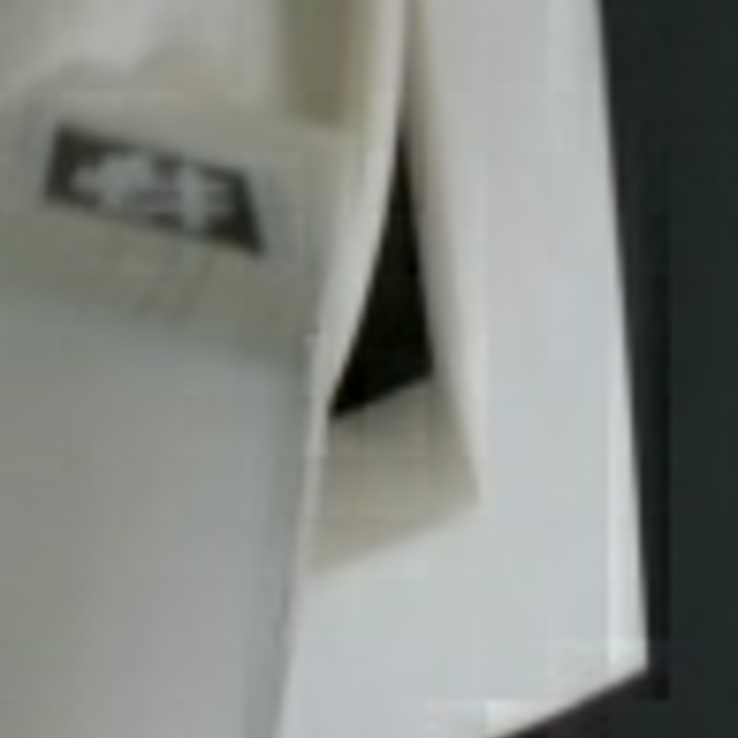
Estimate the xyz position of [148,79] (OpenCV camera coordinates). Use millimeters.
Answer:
(-31, -23, 169)

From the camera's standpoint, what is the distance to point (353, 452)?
183mm

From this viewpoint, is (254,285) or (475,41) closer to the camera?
(254,285)

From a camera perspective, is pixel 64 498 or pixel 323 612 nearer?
pixel 64 498

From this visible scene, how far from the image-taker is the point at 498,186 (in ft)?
0.514

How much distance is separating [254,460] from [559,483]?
82 mm

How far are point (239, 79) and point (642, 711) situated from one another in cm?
9.2

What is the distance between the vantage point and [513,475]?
6.47 inches

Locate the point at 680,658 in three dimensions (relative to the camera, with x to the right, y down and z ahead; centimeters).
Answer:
(5.1, 2.7, 20.9)

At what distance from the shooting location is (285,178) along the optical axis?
13.2cm

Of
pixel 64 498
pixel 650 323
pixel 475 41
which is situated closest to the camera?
pixel 64 498

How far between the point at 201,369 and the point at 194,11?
0.286 ft

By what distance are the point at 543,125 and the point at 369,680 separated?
0.156 ft

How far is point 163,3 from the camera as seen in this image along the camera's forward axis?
0.553 feet

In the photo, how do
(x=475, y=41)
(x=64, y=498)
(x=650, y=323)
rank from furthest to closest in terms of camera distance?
(x=650, y=323), (x=475, y=41), (x=64, y=498)

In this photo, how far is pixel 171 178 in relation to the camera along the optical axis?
0.393 feet

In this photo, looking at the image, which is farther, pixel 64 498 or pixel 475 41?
pixel 475 41

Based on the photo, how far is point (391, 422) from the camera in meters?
0.186

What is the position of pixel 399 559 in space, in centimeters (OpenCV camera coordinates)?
(0.4, 1.4, 16.4)

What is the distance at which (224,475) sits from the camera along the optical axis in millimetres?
90

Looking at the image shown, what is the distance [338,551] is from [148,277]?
7.3 cm

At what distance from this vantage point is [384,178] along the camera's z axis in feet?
0.508

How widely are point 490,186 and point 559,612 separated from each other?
0.036 meters
